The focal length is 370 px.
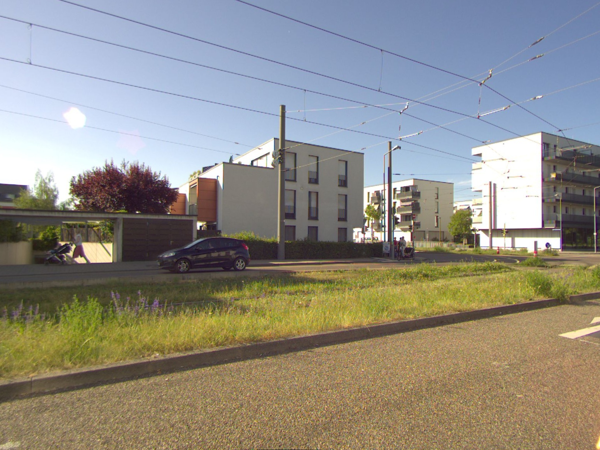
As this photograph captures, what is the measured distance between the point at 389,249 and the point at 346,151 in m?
10.2

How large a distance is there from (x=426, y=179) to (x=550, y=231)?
90.7ft

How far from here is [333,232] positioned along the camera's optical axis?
106 ft

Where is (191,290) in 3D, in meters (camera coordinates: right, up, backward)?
(-2.75, -1.61, -9.28)

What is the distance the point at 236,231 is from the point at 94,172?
14.2m

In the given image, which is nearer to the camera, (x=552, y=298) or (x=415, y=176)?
(x=552, y=298)

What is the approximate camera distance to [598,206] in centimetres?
6278

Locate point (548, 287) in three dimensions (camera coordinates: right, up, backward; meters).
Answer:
(5.75, -1.40, -8.74)

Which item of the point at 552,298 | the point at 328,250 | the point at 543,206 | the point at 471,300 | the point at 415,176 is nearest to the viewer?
the point at 471,300

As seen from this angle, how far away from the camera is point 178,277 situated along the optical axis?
12.2 metres

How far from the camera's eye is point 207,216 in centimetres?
2731

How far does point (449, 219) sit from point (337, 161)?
4330 cm

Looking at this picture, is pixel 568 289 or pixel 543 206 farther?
pixel 543 206

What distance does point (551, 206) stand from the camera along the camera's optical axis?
2212 inches

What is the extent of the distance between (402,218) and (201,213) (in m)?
56.9

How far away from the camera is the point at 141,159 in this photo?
92.2ft

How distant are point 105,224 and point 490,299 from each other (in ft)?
72.3

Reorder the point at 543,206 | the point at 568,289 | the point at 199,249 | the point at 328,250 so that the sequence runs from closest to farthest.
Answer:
1. the point at 568,289
2. the point at 199,249
3. the point at 328,250
4. the point at 543,206

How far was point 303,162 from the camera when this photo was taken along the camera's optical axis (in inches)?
1210

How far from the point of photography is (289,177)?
30165 mm

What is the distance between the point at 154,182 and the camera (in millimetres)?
27504

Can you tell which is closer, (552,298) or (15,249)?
(552,298)

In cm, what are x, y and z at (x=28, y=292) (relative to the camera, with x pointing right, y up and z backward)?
(-662, -158, -876)
